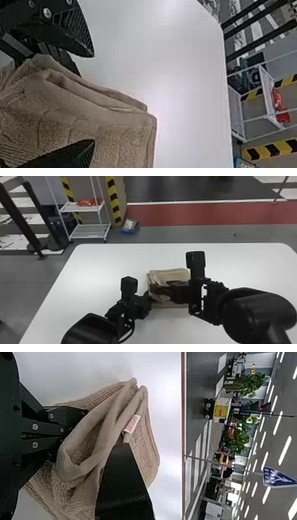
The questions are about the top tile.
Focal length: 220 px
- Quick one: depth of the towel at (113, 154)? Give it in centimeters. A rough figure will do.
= 26
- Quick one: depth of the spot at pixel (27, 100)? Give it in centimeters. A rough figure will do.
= 22
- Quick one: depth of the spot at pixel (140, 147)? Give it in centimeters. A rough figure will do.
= 28
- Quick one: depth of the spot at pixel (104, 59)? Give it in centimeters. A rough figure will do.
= 33
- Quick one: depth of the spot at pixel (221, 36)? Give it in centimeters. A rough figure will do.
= 65
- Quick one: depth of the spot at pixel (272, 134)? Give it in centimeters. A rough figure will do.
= 183
